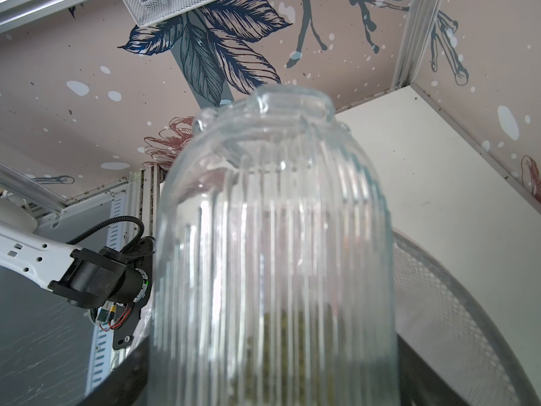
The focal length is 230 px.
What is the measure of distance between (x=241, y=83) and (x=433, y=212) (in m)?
0.486

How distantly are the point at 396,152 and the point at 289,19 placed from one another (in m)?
0.349

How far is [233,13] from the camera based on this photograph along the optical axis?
0.434 meters

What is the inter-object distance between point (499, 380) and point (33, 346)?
2.370ft

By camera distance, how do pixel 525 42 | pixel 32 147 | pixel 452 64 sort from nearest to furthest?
pixel 525 42 < pixel 452 64 < pixel 32 147

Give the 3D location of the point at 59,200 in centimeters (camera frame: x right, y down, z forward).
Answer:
(-60.4, -0.8, 65.3)

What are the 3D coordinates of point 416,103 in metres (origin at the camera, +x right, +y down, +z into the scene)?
(0.361, -0.230, 0.559)

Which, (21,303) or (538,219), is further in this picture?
(21,303)

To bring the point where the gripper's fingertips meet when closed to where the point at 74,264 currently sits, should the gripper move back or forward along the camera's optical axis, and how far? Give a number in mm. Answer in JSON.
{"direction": "forward", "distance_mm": 254}

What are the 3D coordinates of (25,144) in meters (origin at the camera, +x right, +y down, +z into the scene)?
(-0.563, -0.124, 0.523)

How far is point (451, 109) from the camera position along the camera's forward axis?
0.535 meters

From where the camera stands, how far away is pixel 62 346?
456mm

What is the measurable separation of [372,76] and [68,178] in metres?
0.869

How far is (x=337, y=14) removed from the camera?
0.481 meters

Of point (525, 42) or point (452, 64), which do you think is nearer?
point (525, 42)

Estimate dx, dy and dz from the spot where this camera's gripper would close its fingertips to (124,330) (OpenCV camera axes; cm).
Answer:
(-28.2, 17.9, 34.5)

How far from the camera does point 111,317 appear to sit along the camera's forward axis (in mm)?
458

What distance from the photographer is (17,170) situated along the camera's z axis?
56.2 cm

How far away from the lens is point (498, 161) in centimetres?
46.4

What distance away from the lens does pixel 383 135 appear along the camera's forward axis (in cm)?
53.4

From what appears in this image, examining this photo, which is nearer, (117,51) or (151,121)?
(117,51)

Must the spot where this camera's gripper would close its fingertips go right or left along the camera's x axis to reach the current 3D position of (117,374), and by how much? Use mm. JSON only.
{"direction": "left", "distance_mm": 40}

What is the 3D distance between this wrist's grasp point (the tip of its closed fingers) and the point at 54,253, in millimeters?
410

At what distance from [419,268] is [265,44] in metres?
0.508

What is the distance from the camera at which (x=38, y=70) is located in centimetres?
42.4

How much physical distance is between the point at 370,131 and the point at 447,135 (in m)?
0.159

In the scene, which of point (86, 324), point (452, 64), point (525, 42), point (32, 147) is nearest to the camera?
point (525, 42)
